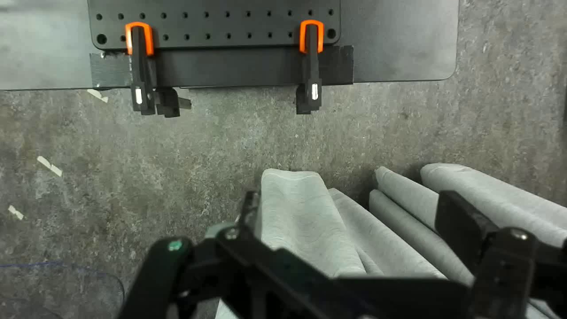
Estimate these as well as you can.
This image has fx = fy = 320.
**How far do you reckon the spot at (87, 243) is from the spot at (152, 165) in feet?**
~1.7 feet

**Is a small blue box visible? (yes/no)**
No

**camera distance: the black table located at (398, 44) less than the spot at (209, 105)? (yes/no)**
Yes

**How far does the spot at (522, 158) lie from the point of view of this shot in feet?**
~5.3 feet

